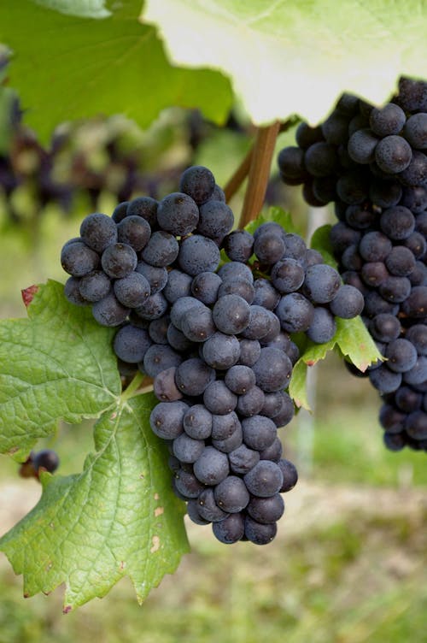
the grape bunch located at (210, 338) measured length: 14 cm
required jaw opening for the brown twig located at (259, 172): 1 cm
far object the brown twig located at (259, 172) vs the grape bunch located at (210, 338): the brown twig
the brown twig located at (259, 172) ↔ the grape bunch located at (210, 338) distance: 12 cm
